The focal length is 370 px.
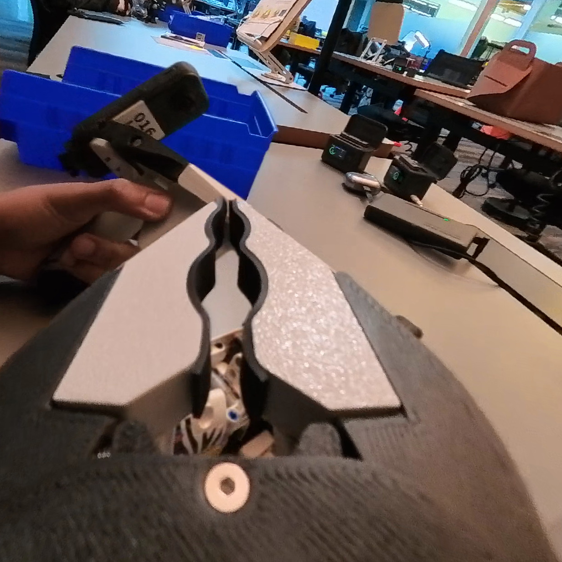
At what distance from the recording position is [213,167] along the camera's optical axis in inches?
15.74

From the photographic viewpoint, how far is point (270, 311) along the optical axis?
8.5 cm

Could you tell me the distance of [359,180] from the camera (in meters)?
0.582

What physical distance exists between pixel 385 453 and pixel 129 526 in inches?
1.53

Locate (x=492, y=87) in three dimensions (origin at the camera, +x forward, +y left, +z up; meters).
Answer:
(1.942, -1.063, 1.014)

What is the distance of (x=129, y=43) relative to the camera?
100.4cm

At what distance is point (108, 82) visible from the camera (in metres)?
0.479

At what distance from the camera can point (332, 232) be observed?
0.469 metres

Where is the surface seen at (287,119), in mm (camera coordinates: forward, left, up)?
(765, -10, 356)

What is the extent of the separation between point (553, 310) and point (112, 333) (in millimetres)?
531

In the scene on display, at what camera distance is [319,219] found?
48.1 centimetres

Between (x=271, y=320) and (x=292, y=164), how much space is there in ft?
1.910

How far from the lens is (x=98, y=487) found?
5.1 cm

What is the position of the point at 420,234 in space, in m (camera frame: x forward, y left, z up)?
(0.494, -0.171, 0.065)

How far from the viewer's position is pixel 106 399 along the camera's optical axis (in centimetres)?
6.4

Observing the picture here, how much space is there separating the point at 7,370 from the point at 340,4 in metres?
1.705

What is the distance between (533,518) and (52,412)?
7.4 centimetres
